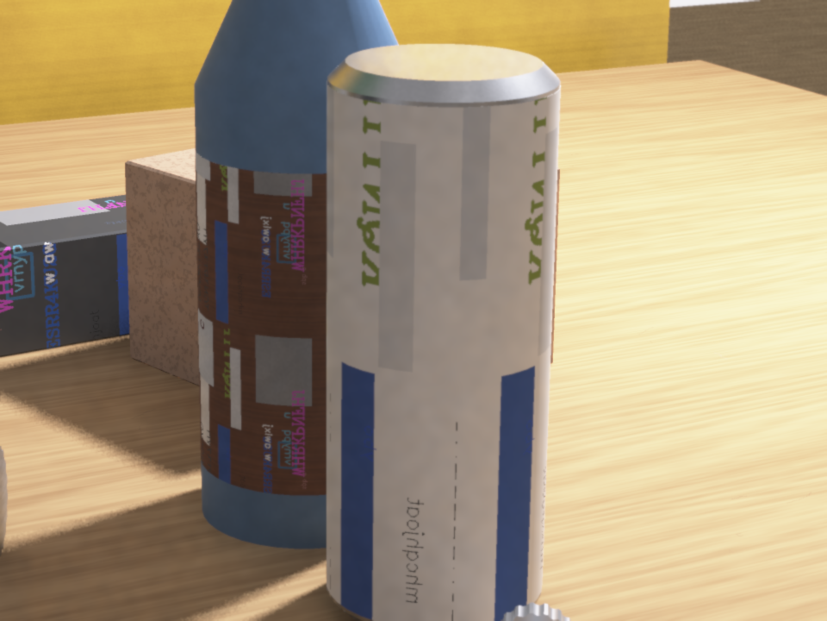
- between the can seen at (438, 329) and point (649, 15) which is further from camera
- point (649, 15)
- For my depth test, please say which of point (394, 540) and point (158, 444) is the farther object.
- point (158, 444)
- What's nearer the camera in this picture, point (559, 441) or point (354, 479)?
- point (354, 479)
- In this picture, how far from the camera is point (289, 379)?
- 0.514 m
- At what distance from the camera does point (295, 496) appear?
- 0.524 m
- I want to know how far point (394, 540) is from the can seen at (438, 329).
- 0.053 m
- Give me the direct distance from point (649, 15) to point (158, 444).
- 0.706 m
